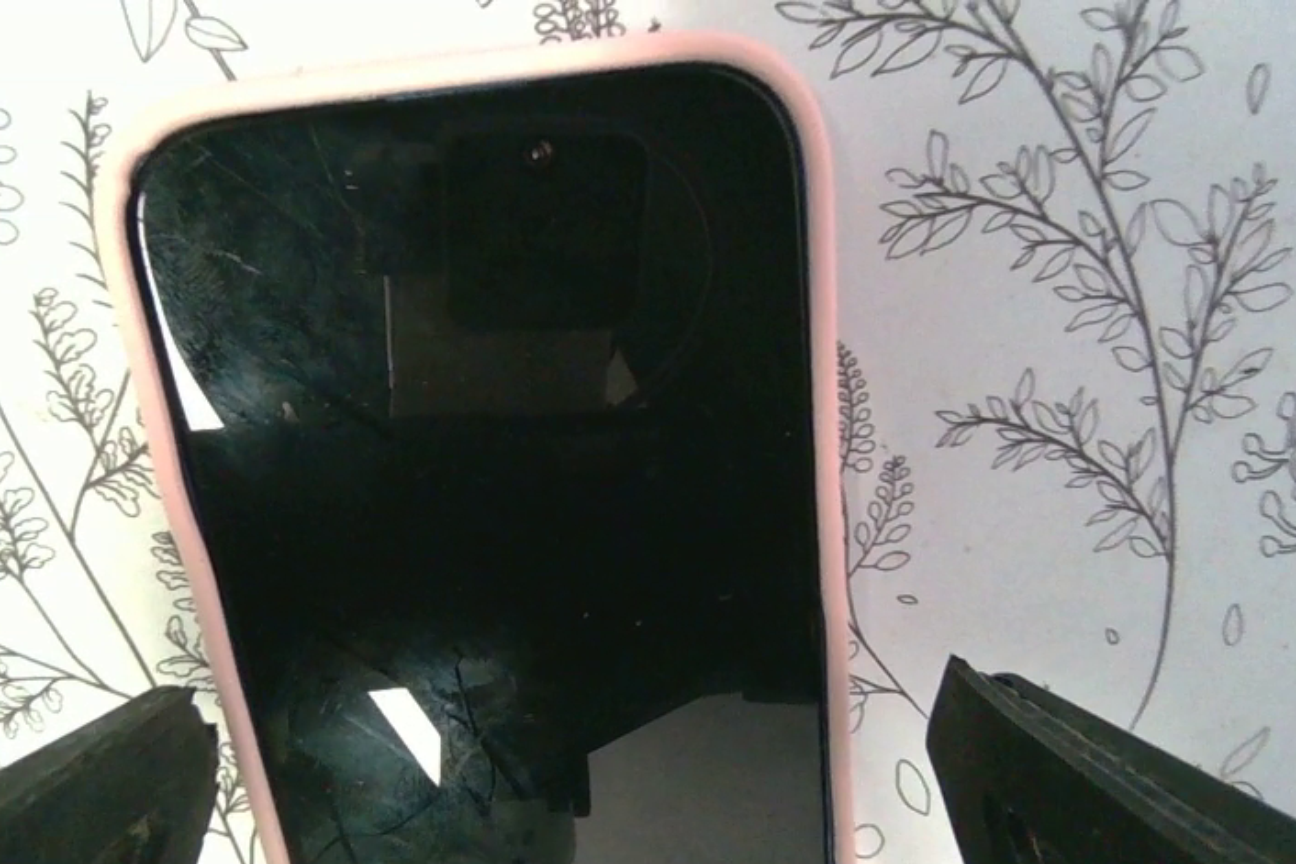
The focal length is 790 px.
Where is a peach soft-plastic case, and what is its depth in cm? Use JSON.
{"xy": [546, 63], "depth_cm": 8.9}
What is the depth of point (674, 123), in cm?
9.2
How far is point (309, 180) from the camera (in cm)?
8.9
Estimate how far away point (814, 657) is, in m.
0.112
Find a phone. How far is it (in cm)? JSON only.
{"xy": [470, 261], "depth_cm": 9.3}
